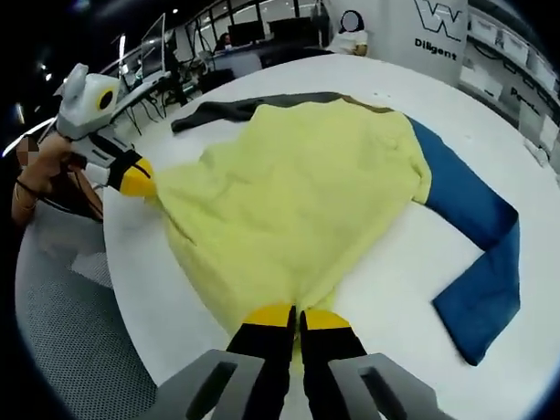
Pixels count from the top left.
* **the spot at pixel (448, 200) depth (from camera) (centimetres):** 15.4
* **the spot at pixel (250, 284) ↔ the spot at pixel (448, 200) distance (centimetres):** 22.0
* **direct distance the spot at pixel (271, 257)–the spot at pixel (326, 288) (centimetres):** 5.1
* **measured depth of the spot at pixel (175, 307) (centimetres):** 14.3
